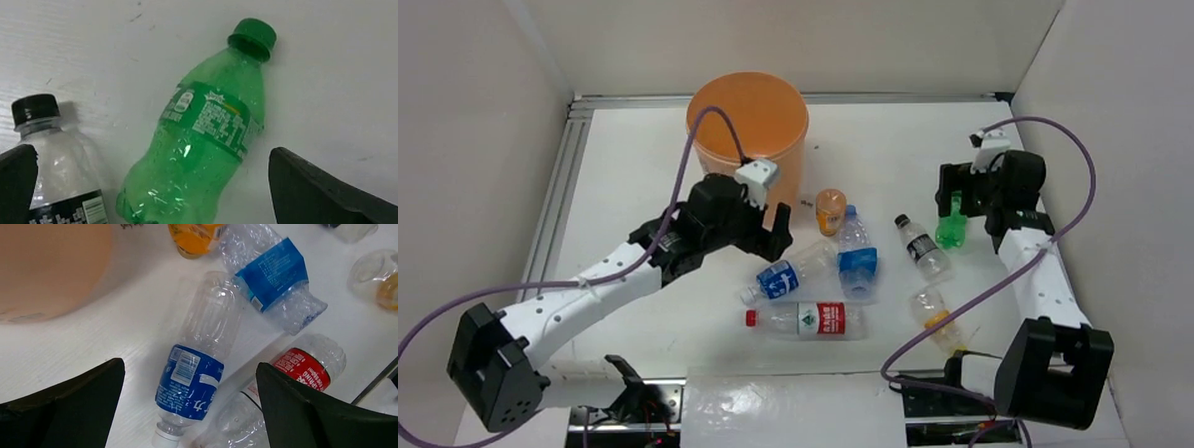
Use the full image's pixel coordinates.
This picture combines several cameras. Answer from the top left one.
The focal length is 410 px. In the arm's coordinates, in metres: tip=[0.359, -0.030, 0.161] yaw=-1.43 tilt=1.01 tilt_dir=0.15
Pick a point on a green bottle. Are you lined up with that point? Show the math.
Green bottle: at (204, 139)
Spot straight below the gripper: (159, 157)
Error right in the picture ≈ 0.027 m
Error up in the picture ≈ 0.010 m
Picture right, in the arm's axes = (cos(yaw), sin(yaw)) = (cos(-1.43), sin(-1.43)) = (0.140, -0.990)
Picture up, in the arm's axes = (-sin(yaw), cos(yaw)) = (0.990, 0.140)
Move = error right * picture right + error up * picture up = 0.027 * (0.140, -0.990) + 0.010 * (0.990, 0.140) = (0.014, -0.025) m
New position = tip + move = (0.359, -0.030) + (0.014, -0.025) = (0.373, -0.055) m
Distance to move = sqrt(0.014^2 + (-0.025)^2) = 0.029 m
Lined up (within 0.02 m)? 0.029 >= 0.02, so no
